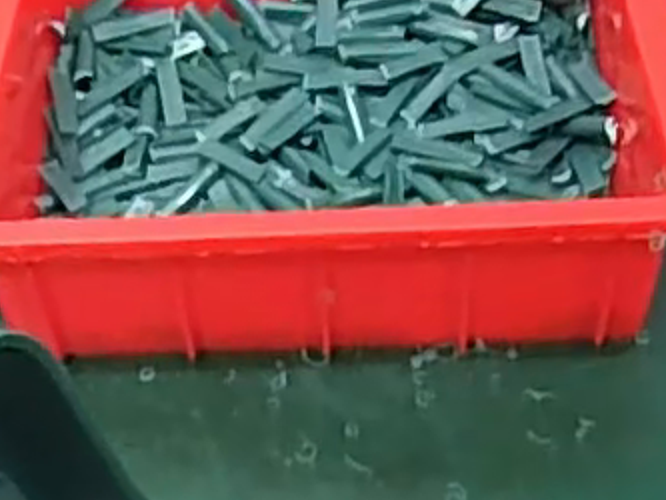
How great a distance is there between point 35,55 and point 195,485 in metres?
0.199

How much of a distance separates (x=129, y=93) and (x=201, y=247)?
0.436 feet

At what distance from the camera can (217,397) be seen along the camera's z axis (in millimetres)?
426

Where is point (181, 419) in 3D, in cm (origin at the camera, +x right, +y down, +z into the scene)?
(-5.2, 5.7, 41.9)

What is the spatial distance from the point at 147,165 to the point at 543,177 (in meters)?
0.151

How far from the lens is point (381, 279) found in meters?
0.405

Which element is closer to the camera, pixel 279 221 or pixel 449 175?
pixel 279 221

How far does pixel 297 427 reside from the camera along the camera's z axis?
0.416 m

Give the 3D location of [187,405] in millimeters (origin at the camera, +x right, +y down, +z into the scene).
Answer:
(-50, 53, 423)

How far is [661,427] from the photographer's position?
16.15 inches

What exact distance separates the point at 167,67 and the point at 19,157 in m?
0.072

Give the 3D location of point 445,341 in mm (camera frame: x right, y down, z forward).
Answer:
(39, 31, 429)

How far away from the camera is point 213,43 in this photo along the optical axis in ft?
1.663

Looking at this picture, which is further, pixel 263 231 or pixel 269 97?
pixel 269 97

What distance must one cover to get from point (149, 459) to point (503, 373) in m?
0.124

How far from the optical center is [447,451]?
406 millimetres

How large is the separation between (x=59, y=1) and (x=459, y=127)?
0.172 metres

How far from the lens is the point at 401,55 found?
49.8 centimetres

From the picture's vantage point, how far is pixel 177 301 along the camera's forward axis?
408mm

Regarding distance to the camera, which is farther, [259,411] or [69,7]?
[69,7]

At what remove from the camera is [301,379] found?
1.405 ft
